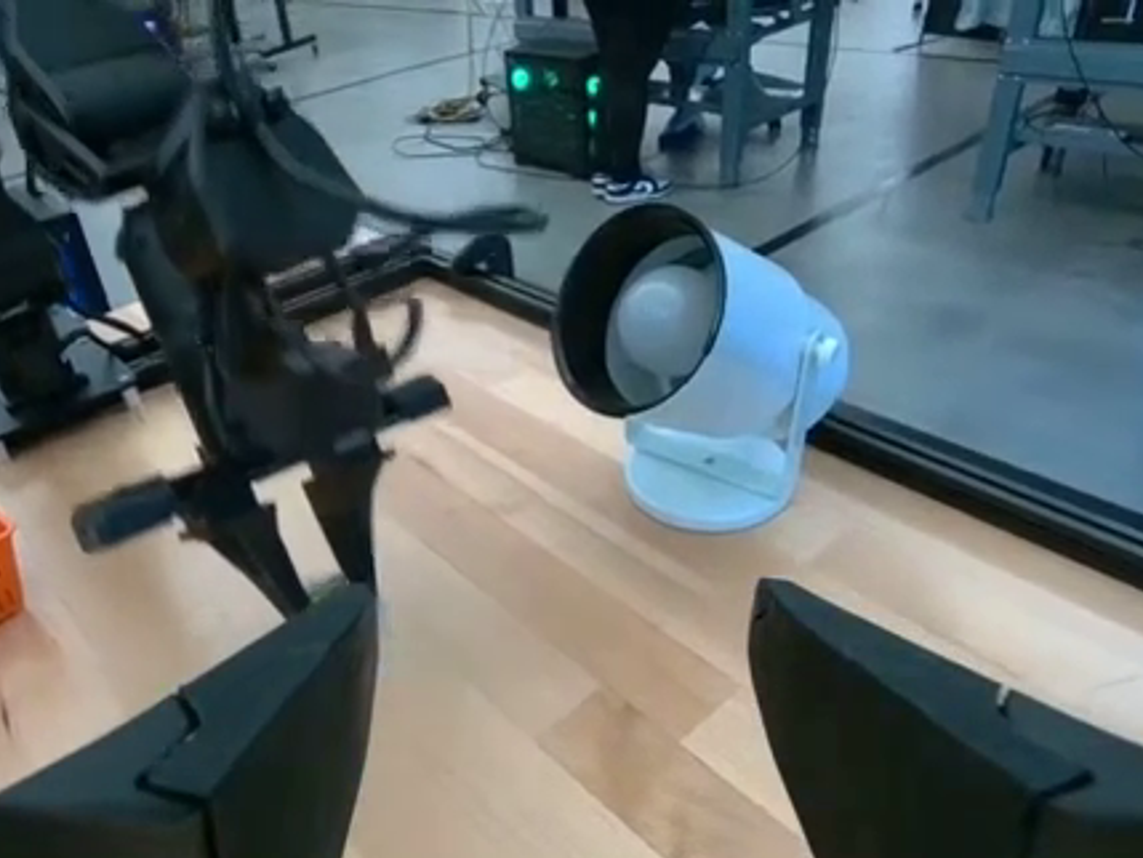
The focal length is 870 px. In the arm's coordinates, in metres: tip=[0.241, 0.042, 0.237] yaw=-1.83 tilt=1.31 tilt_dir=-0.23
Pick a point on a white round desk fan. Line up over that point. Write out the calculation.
White round desk fan: pixel (699, 347)
Spot straight below the gripper: below the picture
Offset right in the picture ~ 0.078 m
Offset up in the picture ~ 0.320 m
Picture right, in the arm's axes = (cos(yaw), sin(yaw)) = (cos(-1.83), sin(-1.83)) = (-0.256, -0.967)
Picture up, in the arm's axes = (-sin(yaw), cos(yaw)) = (0.967, -0.256)
Move = offset right * picture right + offset up * picture up = 0.078 * (-0.256, -0.967) + 0.320 * (0.967, -0.256) = (0.289, -0.157) m
Goal = tip + move = (0.241, 0.042) + (0.289, -0.157) = (0.530, -0.115) m
Length of the move = sqrt(0.289**2 + (-0.157)**2) = 0.329 m
Lined up before the move (within 0.02 m)? 0.329 >= 0.02, so no
